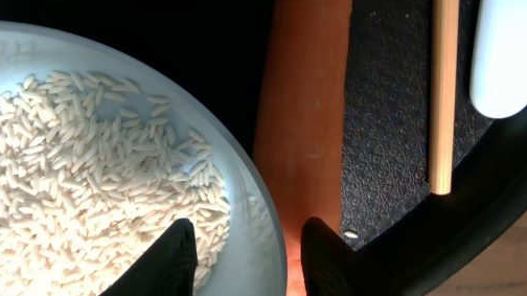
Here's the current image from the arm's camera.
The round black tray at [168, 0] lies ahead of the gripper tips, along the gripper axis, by 41 mm.
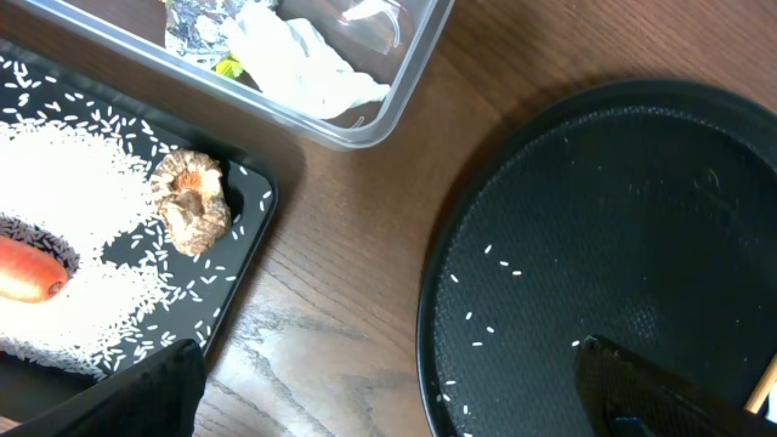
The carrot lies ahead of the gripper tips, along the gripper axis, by 120 mm.
